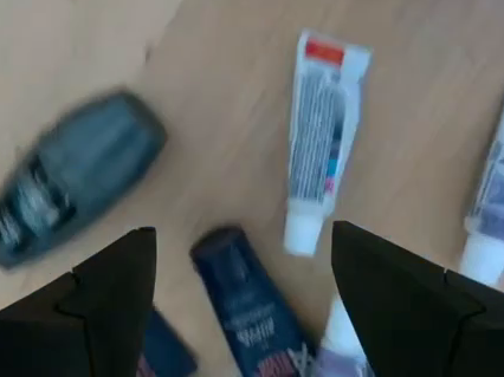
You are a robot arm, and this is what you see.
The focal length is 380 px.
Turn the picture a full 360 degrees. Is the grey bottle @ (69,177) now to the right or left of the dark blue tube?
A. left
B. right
A
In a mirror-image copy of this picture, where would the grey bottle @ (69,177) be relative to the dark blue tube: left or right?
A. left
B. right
B
